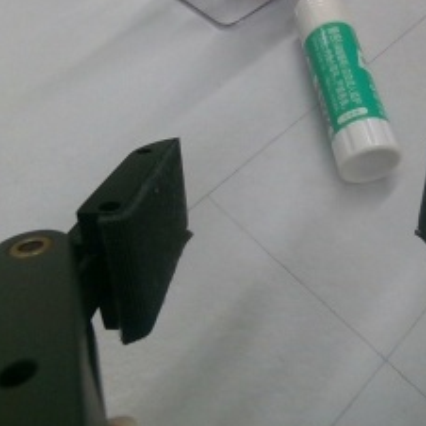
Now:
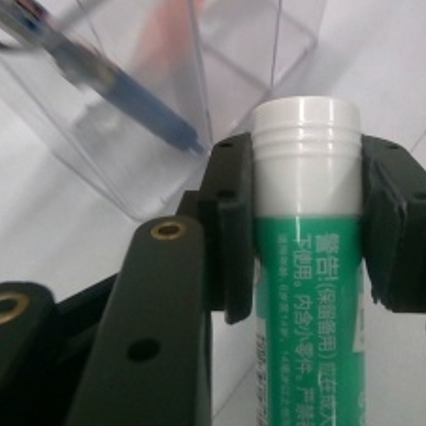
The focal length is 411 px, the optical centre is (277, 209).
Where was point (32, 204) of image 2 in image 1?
[145, 16]
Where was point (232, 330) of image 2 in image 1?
[287, 96]
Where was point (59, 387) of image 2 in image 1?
on the gripper
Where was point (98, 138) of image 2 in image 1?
out of view
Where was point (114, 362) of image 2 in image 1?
on the gripper
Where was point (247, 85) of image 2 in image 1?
out of view
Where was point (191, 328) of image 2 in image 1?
on the gripper
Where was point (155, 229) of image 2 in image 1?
on the gripper
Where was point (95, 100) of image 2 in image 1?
out of view
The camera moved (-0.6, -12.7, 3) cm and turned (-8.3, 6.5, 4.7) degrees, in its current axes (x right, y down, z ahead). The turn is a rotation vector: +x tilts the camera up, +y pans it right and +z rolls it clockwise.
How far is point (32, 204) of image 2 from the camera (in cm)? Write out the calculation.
Match in image 1: (145, 16)
Lens distortion: small
Corrected for the turn = (145, 16) rotated by (8.3, -6.5, -4.7) degrees = (57, -59)
Parallax in y = -59 - 204 = -263 px
Pixels from centre = -59 - 209 = -268 px
Depth = (focal length * move down - pixels from centre * move ahead) / parallax = (411 * (-12.7) - (-268) * 3) / (-263) = (-5219.7 - (-804)) / (-263) = -4415.7 / (-263) = 16.8 cm
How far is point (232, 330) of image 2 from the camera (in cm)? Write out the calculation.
Match in image 1: (287, 96)
Lens distortion: small
Corrected for the turn = (287, 96) rotated by (8.3, -6.5, -4.7) degrees = (227, 30)
Parallax in y = 30 - 330 = -300 px
Pixels from centre = 30 - 209 = -179 px
Depth = (focal length * move down - pixels from centre * move ahead) / parallax = (411 * (-12.7) - (-179) * 3) / (-300) = (-5219.7 - (-537)) / (-300) = -4682.7 / (-300) = 15.6 cm
